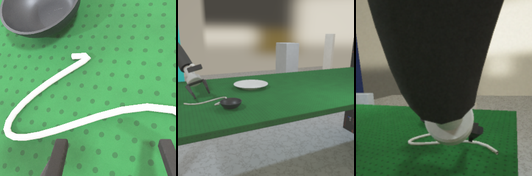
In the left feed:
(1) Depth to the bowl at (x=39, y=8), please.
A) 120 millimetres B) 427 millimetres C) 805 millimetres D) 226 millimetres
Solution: D
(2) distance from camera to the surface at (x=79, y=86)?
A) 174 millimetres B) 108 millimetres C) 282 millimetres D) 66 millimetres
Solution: A
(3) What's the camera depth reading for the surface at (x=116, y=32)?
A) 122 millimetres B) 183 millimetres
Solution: B
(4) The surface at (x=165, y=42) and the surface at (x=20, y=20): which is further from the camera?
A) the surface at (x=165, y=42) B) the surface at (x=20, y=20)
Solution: B
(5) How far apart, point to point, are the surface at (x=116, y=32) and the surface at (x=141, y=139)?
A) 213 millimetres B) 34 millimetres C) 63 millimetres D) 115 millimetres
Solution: D
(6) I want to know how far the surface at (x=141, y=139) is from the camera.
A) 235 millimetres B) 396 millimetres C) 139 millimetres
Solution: C
